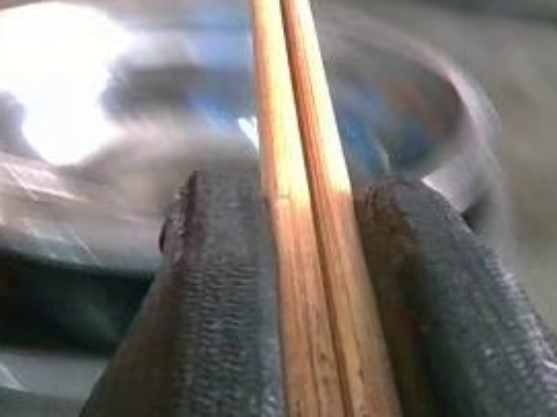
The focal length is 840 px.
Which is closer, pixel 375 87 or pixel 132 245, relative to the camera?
pixel 132 245

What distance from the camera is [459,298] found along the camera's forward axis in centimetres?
7.2

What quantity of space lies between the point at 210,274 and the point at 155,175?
171 mm

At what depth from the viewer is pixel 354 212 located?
0.10 metres

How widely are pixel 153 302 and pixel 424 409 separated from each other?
0.03 meters

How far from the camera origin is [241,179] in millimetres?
95

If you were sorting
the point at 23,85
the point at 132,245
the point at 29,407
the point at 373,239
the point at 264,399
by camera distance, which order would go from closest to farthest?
the point at 264,399
the point at 373,239
the point at 132,245
the point at 29,407
the point at 23,85

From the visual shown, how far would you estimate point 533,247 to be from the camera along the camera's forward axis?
0.759 ft

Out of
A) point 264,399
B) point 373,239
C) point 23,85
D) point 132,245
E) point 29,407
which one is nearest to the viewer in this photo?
point 264,399

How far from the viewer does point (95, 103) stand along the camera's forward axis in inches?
9.49

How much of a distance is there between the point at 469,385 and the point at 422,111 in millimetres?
162

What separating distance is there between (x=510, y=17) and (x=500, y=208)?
0.650 ft

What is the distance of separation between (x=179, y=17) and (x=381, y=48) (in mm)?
64

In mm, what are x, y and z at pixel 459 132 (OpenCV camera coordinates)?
(42, -18, 197)

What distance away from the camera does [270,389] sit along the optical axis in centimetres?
6.4

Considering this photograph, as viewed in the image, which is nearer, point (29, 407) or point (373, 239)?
point (373, 239)

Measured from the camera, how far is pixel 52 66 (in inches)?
9.29

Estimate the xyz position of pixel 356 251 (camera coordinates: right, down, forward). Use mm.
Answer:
(8, 5, 92)

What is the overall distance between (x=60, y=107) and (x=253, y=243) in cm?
16.9

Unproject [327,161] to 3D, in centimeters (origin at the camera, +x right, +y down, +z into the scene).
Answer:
(0.6, -0.6, 11.0)

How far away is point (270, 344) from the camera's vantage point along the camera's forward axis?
0.07 meters

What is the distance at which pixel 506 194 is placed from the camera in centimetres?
25.6
